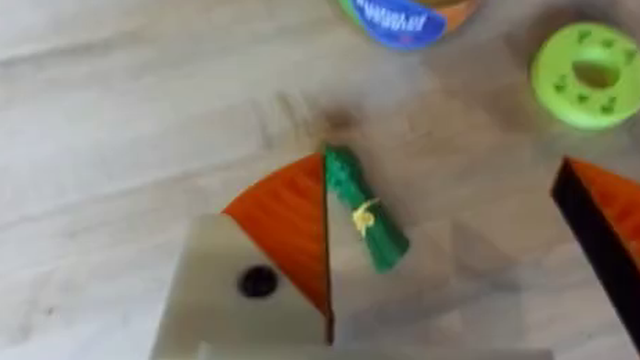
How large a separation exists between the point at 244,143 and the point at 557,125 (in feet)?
0.840

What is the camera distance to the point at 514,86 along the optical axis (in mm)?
426

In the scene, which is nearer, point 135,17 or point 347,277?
point 347,277

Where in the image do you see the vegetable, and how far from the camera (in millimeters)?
[365,209], 361 millimeters

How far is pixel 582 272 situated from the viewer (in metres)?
0.375

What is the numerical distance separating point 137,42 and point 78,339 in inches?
9.63

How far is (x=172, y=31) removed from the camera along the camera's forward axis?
17.31 inches

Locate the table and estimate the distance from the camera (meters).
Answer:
[47,169], 0.390 meters

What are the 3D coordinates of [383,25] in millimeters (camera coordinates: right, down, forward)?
(48, -118, 383)

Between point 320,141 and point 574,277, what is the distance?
21.6 cm

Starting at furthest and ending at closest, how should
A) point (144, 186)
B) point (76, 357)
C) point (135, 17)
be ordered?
1. point (135, 17)
2. point (144, 186)
3. point (76, 357)

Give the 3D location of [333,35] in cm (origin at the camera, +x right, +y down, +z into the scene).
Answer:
(1.2, -12.7, 44.2)

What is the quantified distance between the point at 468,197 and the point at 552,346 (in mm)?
120

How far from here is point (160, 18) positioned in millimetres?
444

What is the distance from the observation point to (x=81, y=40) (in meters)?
0.434

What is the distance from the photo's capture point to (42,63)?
0.425m

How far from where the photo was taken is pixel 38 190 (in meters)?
0.385

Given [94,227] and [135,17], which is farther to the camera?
[135,17]

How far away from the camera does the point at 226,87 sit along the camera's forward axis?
16.58 inches
